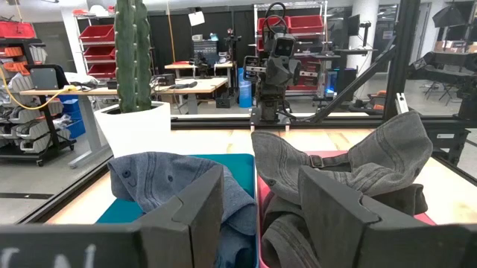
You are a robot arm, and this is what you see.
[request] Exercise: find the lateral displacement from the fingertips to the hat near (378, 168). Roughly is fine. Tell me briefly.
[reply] 5 inches right, more or less.
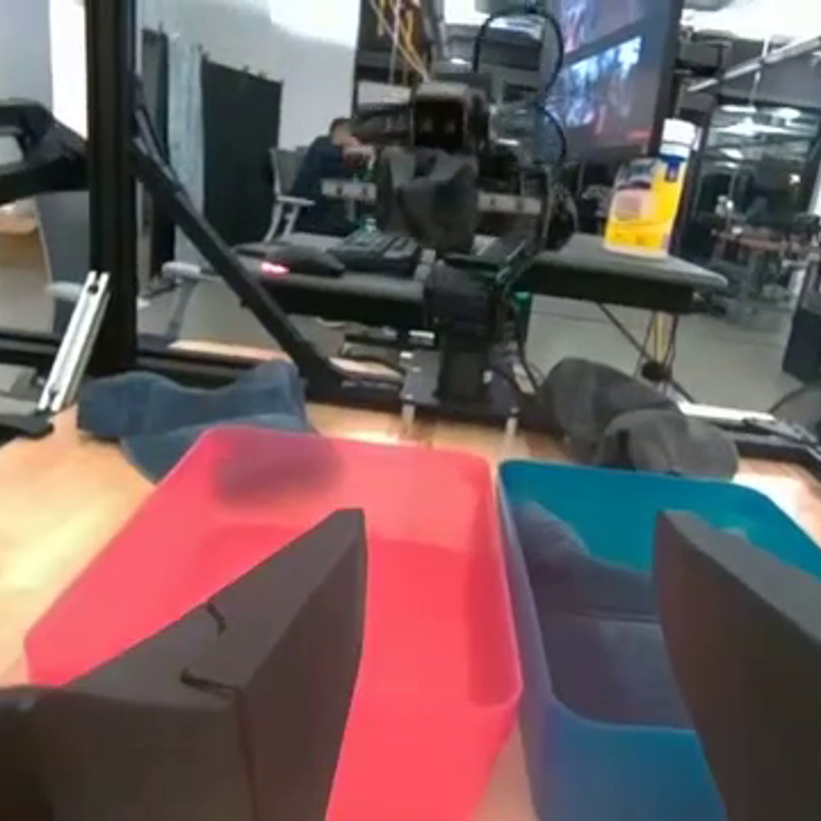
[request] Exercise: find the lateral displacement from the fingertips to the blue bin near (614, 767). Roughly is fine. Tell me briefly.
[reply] 2 inches right, more or less.
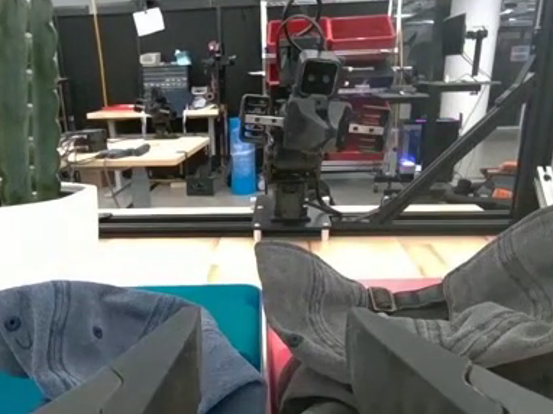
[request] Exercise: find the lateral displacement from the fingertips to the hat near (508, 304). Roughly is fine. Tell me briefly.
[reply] 5 inches right, more or less.
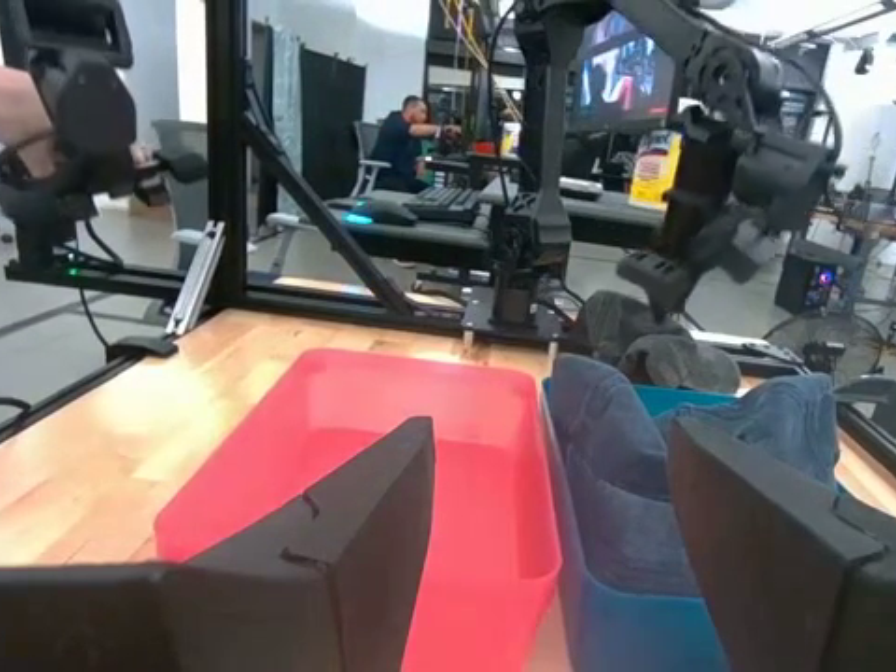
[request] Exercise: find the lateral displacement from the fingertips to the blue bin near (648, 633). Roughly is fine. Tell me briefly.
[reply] 2 inches right, more or less.
